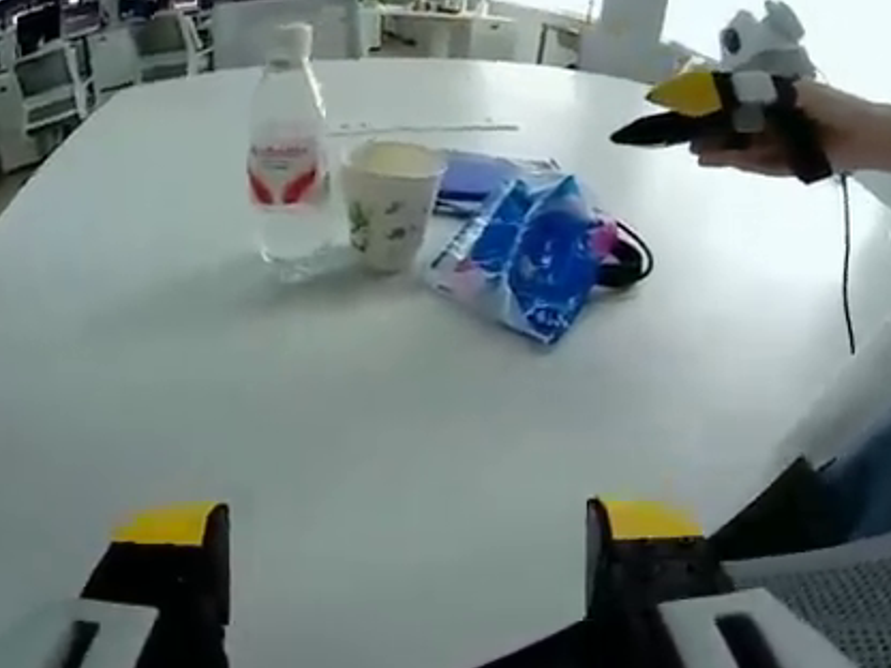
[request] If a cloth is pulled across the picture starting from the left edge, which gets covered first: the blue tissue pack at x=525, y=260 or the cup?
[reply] the cup
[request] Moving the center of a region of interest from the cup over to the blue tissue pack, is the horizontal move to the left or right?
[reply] right
